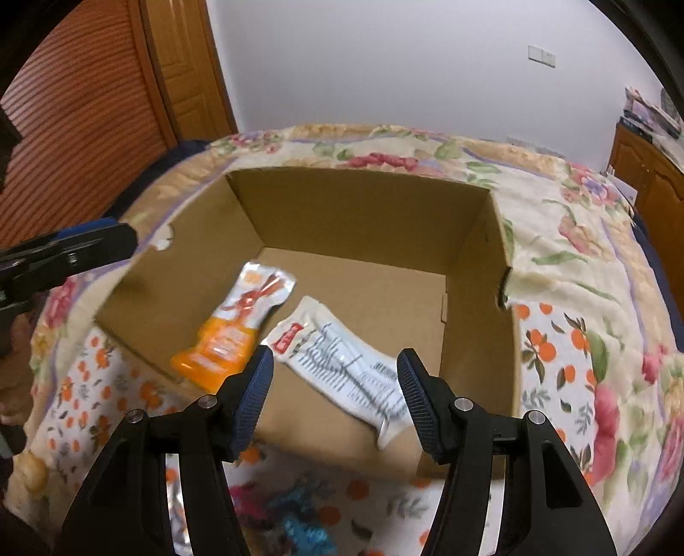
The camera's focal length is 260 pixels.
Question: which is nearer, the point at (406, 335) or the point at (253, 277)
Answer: point at (406, 335)

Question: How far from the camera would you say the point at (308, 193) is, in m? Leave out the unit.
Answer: 0.281

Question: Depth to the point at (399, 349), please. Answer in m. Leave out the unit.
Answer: 0.247

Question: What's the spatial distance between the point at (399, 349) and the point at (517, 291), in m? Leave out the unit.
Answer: 0.193

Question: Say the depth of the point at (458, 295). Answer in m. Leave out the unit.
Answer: 0.238

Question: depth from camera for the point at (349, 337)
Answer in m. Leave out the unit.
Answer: 0.249

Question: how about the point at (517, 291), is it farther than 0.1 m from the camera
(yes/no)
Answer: yes

